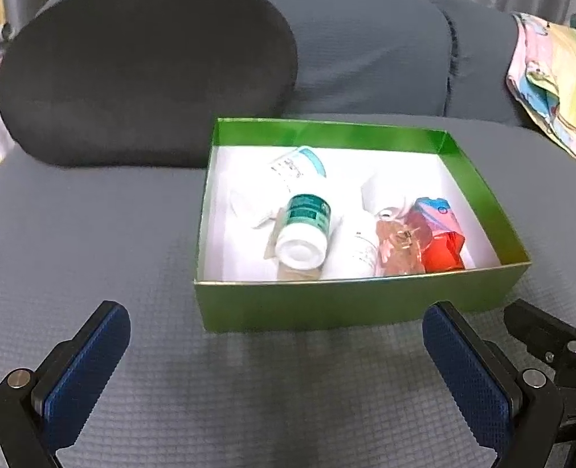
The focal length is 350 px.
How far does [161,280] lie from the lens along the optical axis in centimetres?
29.4

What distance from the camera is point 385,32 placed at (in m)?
0.516

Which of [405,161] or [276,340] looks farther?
[405,161]

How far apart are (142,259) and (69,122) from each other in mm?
198

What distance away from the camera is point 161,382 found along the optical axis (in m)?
0.235

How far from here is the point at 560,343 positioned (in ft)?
0.342

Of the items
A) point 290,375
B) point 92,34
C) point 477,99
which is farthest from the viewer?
point 477,99

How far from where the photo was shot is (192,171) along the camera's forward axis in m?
0.398

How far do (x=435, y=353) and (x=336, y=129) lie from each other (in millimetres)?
304

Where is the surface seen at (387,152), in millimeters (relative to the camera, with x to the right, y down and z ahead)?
(117, -95, 394)

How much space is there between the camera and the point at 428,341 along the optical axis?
10.9 centimetres

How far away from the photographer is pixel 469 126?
21.91 inches

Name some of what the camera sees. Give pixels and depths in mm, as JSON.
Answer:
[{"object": "dark grey cushion", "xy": [150, 69], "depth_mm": 351}, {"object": "blue-labelled white bottle", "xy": [297, 167], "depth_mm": 337}, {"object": "green box", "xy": [337, 296], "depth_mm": 242}, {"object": "green-labelled white bottle", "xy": [303, 225], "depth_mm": 269}]

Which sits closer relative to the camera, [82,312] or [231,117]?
[82,312]

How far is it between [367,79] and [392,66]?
5.5cm

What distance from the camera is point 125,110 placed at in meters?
0.352

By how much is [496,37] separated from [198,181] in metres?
0.631

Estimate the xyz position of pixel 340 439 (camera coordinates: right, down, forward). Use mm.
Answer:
(38, 147, 218)
